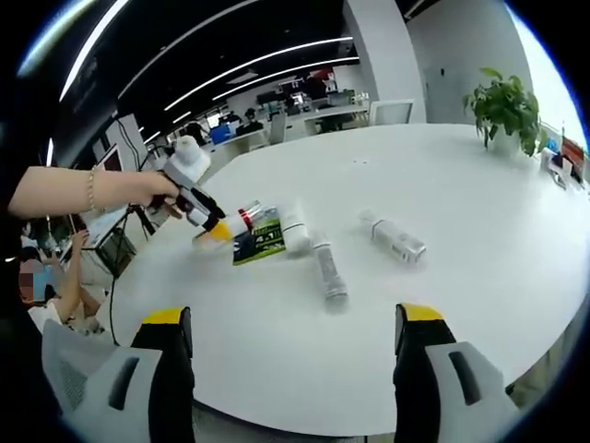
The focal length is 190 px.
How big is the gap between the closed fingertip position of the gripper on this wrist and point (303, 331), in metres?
0.099

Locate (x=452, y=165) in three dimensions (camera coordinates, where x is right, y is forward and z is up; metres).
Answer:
(0.447, 0.391, 0.159)

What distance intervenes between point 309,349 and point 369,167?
0.472 metres

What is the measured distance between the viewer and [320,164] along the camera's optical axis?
0.611 metres

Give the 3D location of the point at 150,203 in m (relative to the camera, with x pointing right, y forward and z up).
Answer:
(-0.253, 0.282, 0.034)

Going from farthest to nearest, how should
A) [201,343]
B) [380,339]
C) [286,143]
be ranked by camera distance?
[286,143]
[201,343]
[380,339]

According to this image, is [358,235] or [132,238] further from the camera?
[132,238]

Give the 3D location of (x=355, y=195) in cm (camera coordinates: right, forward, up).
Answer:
(13.6, 40.2, 5.9)

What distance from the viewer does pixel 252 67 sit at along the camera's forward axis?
168.74 inches

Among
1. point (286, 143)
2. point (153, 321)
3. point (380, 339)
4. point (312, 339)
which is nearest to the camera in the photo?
point (153, 321)

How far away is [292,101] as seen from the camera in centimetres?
380.1

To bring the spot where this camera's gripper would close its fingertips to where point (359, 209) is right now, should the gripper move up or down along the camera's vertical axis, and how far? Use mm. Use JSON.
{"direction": "up", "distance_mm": 79}

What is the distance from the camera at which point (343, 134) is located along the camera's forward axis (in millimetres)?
903

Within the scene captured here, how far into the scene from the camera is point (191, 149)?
0.264 meters

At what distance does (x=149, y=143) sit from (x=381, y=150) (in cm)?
613.4

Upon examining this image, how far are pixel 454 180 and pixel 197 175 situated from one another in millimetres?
546

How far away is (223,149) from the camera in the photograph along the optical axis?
8.167ft

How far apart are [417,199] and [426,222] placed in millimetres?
75

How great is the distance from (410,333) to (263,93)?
6.033 m

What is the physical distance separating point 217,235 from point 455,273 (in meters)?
0.372

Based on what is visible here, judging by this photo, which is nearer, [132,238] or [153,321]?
[153,321]

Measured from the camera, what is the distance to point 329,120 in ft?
9.949

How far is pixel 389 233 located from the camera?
244 mm

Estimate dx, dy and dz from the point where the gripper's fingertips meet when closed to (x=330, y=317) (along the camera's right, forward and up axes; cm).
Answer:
(3.3, 7.7, -5.5)

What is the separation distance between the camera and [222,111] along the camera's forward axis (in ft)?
16.077

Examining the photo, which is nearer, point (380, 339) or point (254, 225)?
point (380, 339)

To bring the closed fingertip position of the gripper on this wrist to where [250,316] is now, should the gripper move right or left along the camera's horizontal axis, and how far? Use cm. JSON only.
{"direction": "left", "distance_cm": 6.7}
